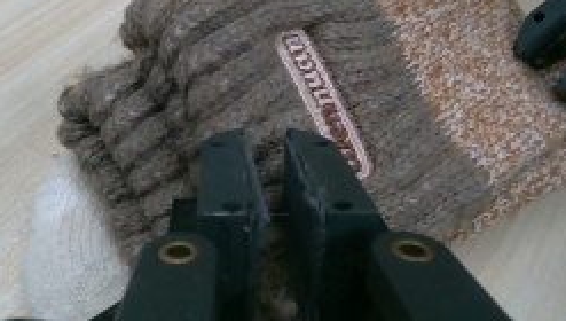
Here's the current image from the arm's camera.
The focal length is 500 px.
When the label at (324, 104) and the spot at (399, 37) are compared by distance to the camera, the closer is the label at (324, 104).
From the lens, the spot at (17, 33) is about 6 inches away.
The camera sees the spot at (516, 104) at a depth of 6 inches.
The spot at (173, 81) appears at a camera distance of 4 inches.
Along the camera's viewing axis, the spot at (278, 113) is 4 inches out.
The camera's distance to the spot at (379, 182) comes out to 4 inches.
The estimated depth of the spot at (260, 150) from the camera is 4 inches.
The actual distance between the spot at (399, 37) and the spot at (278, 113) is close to 2 inches.
